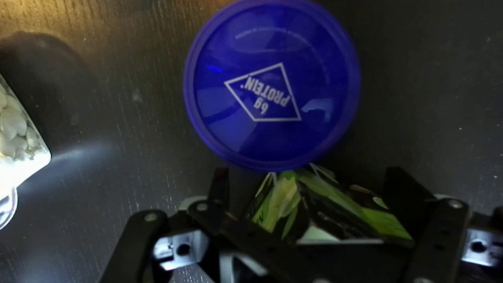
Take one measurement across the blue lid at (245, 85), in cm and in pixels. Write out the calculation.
Actual size ~ 8.6 cm
Opposite edges: (184, 85), (359, 85)
Size in pixels = 359 - 184 = 175 px
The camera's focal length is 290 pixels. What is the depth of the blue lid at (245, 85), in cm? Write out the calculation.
Distance from the camera = focal length * actual size / size in pixels = 290 * 8.6 / 175 = 14.3 cm
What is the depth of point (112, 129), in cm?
21.6
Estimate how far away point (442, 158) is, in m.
0.217
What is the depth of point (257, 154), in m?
0.150
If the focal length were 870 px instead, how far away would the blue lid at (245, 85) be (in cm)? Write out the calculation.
Distance from the camera = focal length * actual size / size in pixels = 870 * 8.6 / 175 = 42.8 cm
